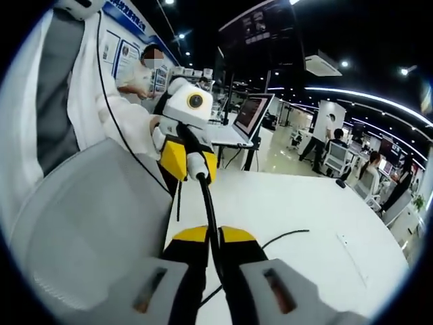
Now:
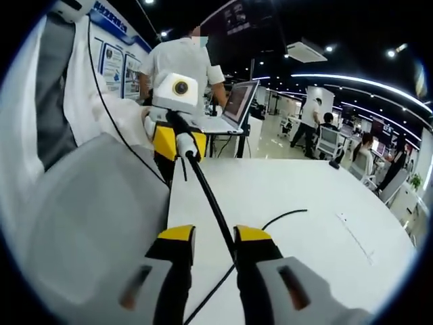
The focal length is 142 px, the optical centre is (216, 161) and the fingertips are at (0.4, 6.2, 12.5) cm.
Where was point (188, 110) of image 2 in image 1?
[200, 124]
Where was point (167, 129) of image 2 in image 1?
[177, 145]
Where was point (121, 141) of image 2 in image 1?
[125, 148]
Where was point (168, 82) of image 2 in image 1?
[182, 93]
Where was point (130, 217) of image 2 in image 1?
[129, 224]
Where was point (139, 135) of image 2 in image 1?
[145, 144]
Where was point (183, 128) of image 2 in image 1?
[194, 147]
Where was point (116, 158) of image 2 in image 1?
[120, 164]
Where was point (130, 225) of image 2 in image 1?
[129, 232]
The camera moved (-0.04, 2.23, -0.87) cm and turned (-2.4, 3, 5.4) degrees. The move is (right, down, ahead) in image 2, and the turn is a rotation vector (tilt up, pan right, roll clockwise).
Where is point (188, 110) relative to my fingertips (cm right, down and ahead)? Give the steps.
Match in image 1: (200, 124)
Lens distortion: too large to triangulate
Estimated depth: about 22.7 cm
Right of the camera: about -4.8 cm
Down from the camera: about -8.8 cm
From the fingertips = (right, down, depth) - fingertips = (-4.8, -8.8, 22.7) - (0.4, 6.2, 12.5) = (-5.2, -15.0, 10.2) cm
If I closed now, would that point be between the fingertips? no
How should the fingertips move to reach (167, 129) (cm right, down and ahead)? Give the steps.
Match in image 1: (177, 145)
Lens distortion: too large to triangulate
Estimated depth: about 16.2 cm
Right of the camera: about -6.0 cm
Down from the camera: about -3.9 cm
From the fingertips = (right, down, depth) - fingertips = (-6.0, -3.9, 16.2) - (0.4, 6.2, 12.5) = (-6.4, -10.1, 3.7) cm
If I closed now, would that point be between the fingertips? no
